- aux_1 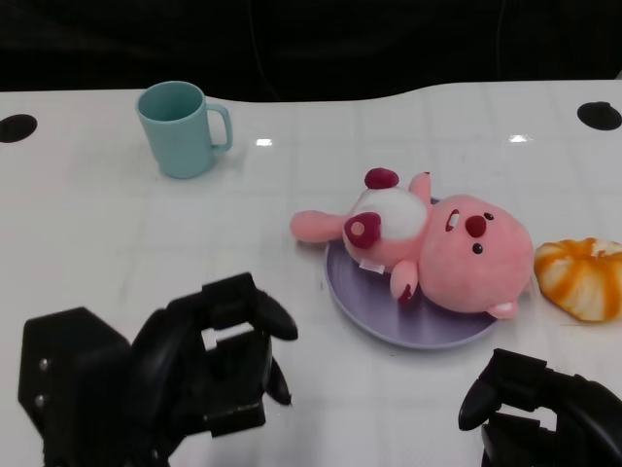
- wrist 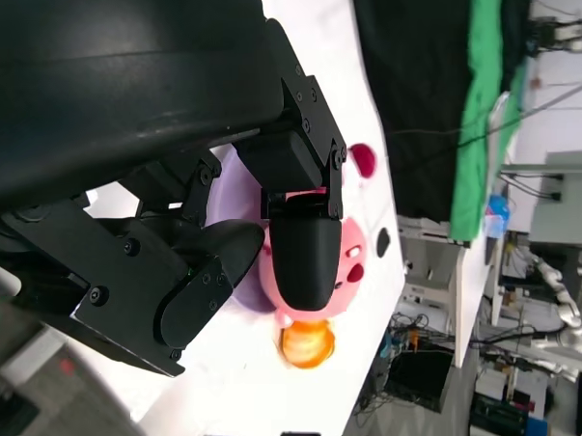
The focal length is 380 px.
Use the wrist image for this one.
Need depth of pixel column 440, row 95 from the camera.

Roughly 84.1 cm.

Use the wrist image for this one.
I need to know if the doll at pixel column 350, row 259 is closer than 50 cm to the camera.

Yep.

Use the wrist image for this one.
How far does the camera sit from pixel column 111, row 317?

Roughly 8.0 cm.

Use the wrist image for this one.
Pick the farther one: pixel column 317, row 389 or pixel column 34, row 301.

Pixel column 317, row 389.

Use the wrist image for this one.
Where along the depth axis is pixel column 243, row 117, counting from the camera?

Roughly 8.1 cm.

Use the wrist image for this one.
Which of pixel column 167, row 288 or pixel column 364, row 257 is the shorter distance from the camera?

Pixel column 167, row 288.

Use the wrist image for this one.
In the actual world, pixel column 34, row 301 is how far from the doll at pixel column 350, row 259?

Roughly 30.4 cm.

